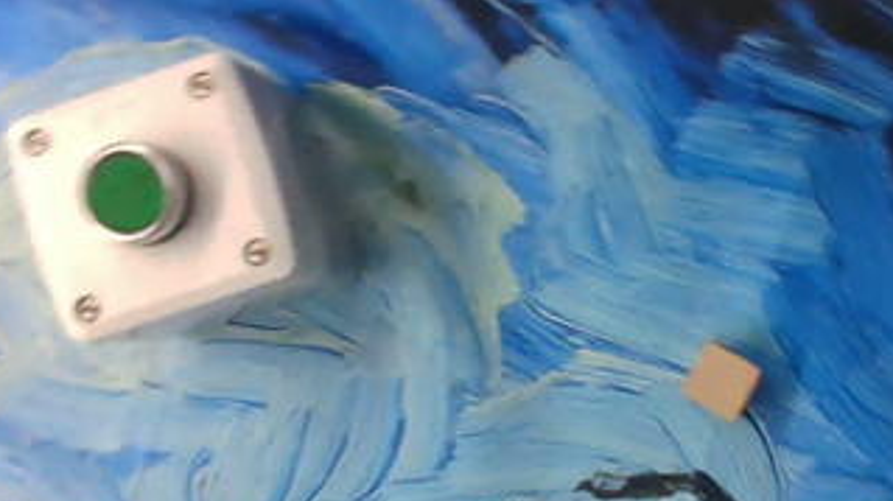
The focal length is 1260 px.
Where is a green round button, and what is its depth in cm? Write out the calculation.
Pixel: (127, 188)
Endpoints: (125, 152), (125, 233)
Size in pixels = 233 - 152 = 81 px
Real size: about 2.2 cm
Depth = focal length * real size / size in pixels = 1260 * 2.2 / 81 = 34.2 cm
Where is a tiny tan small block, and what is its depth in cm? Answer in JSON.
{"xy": [723, 379], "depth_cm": 39.5}
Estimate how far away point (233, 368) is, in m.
0.424
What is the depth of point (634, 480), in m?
0.411
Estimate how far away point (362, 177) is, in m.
0.423
